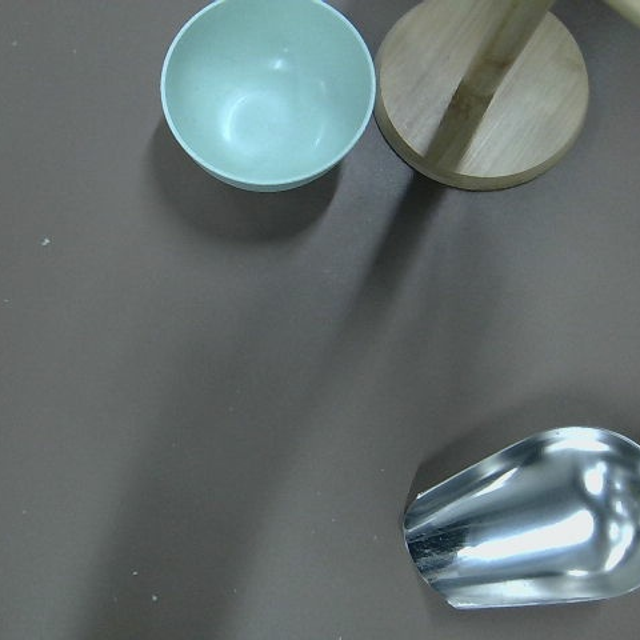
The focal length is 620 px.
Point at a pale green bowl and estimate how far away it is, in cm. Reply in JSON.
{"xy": [268, 79], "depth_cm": 43.3}
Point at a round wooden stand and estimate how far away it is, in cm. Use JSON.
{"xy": [482, 106], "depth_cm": 42.6}
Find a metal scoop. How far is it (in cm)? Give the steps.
Location: (562, 519)
Edges: (532, 436), (548, 603)
Apparent span = sqrt((548 - 532)^2 + (603 - 436)^2) = 168 px
Physical span: about 9.9 cm
Distance from the camera = focal length * physical span / apparent span = 620 * 9.9 / 168 = 36.5 cm
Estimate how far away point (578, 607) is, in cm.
37.9
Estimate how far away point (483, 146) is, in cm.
42.3
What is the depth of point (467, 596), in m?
0.371
